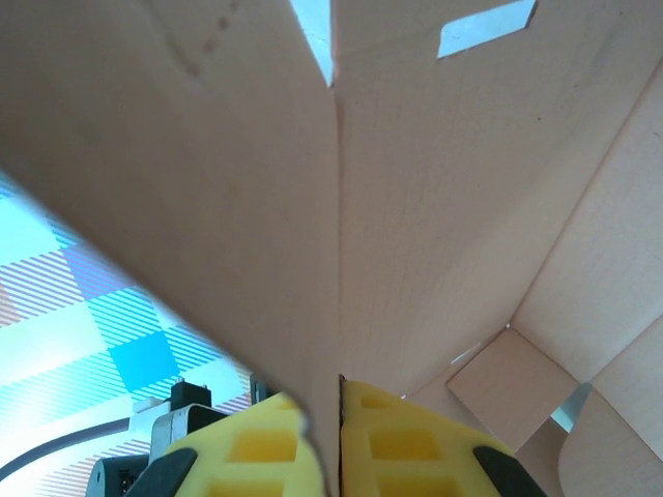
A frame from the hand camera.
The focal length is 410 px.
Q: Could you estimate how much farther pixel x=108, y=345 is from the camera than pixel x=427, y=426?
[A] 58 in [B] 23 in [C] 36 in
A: [B] 23 in
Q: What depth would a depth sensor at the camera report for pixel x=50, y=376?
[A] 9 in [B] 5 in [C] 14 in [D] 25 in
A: [D] 25 in
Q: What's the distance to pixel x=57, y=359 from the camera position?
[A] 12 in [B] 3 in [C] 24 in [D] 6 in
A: [C] 24 in
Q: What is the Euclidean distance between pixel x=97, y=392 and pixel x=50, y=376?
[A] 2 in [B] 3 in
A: [B] 3 in
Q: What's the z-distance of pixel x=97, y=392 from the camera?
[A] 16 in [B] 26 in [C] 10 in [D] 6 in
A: [B] 26 in
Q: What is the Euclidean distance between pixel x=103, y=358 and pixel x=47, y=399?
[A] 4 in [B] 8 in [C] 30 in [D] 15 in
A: [A] 4 in
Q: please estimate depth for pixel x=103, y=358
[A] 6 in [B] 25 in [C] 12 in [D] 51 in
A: [B] 25 in
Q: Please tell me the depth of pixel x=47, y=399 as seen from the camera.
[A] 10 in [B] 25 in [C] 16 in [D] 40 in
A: [B] 25 in
